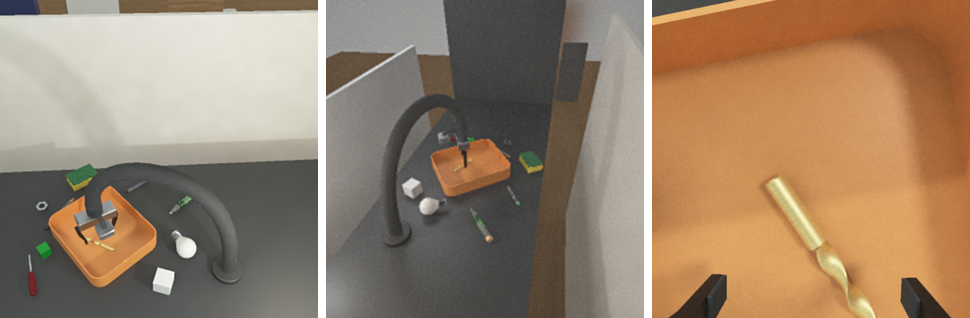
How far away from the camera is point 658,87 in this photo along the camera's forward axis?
0.463 feet

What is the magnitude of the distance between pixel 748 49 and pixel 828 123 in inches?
2.21

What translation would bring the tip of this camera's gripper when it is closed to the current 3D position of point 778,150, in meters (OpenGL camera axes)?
(-0.019, 0.062, -0.028)

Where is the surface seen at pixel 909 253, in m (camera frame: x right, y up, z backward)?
(0.056, -0.054, -0.144)

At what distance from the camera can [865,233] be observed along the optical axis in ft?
0.47

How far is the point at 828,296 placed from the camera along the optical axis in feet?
0.48

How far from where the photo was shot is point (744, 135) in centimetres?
14.2

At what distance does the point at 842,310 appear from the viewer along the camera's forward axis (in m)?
0.15

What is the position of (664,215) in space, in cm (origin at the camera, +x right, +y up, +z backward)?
(-8.3, -3.2, -14.6)

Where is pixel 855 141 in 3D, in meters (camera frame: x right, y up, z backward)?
(0.024, 0.010, -0.140)

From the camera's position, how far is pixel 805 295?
0.15 m

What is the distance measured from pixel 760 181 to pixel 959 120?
11.4 centimetres

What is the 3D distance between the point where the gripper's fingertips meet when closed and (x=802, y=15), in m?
0.12

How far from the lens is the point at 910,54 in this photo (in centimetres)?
13.6

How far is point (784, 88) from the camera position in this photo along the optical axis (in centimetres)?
13.9

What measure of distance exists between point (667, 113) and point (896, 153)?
0.13m

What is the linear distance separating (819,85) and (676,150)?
0.09 meters

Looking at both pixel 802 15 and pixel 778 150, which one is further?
pixel 778 150

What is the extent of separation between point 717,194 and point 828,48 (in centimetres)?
10.1

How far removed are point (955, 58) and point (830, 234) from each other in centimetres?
11.4

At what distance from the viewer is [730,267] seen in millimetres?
147
